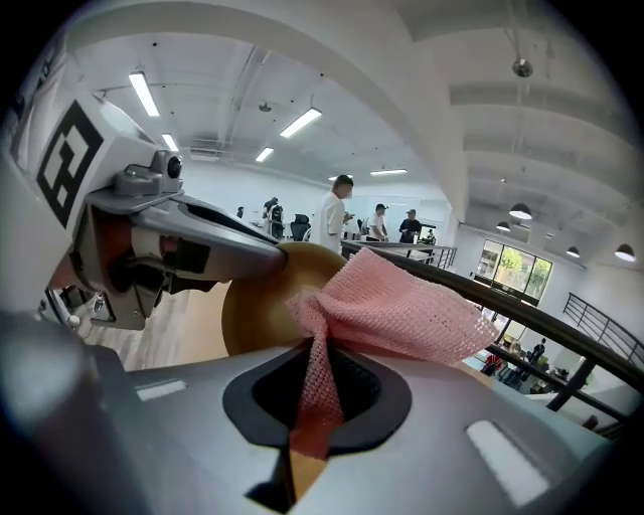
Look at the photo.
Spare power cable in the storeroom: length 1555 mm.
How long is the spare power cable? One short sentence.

The spare power cable is 1555 mm long.

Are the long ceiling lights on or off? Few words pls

switched on

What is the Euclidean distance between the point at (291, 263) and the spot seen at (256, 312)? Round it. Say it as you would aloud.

Five centimetres

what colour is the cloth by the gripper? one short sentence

The cloth is pink.

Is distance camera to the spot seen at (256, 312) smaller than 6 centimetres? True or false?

False

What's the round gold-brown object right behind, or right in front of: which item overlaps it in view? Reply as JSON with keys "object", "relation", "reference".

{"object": "round gold-brown object", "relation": "behind", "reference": "mesh cloth"}

